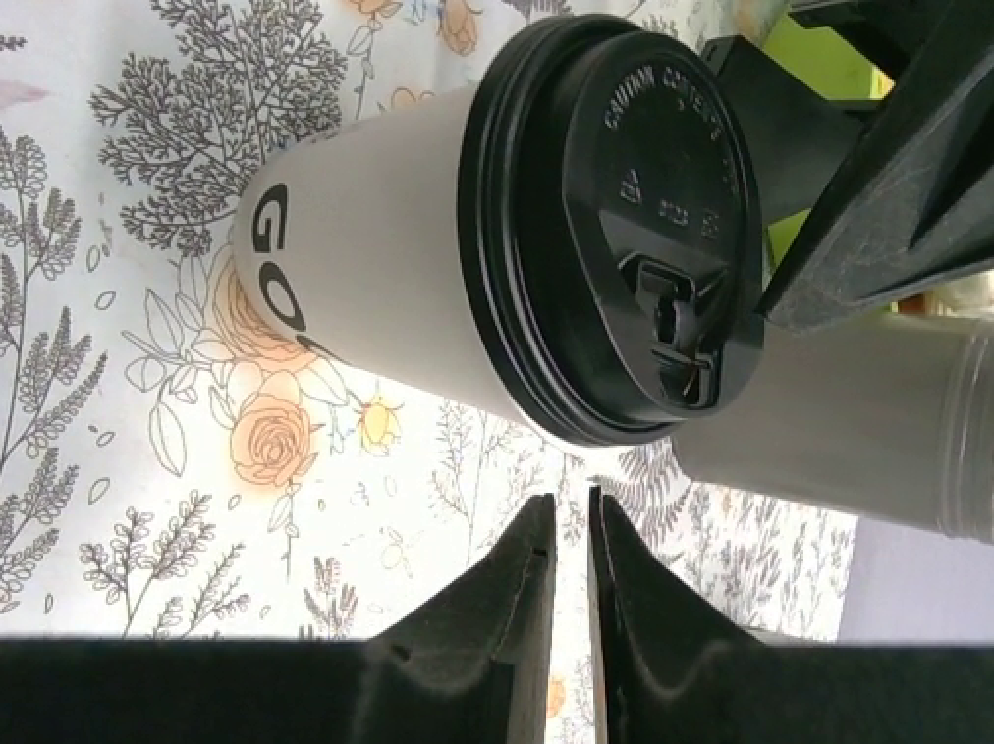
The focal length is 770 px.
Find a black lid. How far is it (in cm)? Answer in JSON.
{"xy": [609, 216], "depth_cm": 14.0}
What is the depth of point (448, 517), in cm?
29.2
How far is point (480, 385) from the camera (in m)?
0.16
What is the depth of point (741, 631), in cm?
8.3
